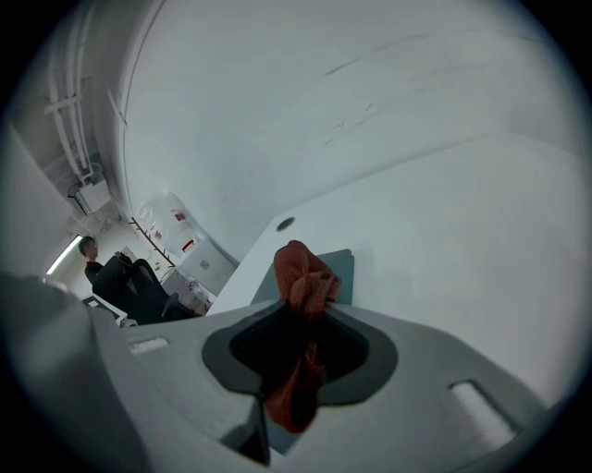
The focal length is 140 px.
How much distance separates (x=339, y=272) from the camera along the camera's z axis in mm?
168

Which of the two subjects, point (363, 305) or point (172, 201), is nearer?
point (363, 305)

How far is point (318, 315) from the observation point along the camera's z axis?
0.308 feet

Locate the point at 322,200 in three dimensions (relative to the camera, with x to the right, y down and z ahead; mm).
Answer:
(79, -105, 426)

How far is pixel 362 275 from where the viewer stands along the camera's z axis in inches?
6.44

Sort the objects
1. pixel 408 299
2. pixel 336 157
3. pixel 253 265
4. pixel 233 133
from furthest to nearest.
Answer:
pixel 233 133
pixel 336 157
pixel 253 265
pixel 408 299

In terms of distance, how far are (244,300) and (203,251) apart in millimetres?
949

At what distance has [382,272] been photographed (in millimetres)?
150

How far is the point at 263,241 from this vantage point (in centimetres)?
43.8

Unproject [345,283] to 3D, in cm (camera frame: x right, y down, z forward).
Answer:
(5.6, 5.7, 15.3)

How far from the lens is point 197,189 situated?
0.713 metres

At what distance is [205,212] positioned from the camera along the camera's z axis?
82.4cm

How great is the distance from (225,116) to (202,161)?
0.891 ft

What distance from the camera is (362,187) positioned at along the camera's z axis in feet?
1.135

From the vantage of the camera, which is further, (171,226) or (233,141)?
(171,226)

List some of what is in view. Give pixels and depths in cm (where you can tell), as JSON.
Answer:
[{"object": "notebook", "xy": [339, 268], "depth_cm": 17.4}, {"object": "cloth", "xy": [301, 286]}]

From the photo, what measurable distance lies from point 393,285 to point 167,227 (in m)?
1.281

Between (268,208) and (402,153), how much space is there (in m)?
0.545
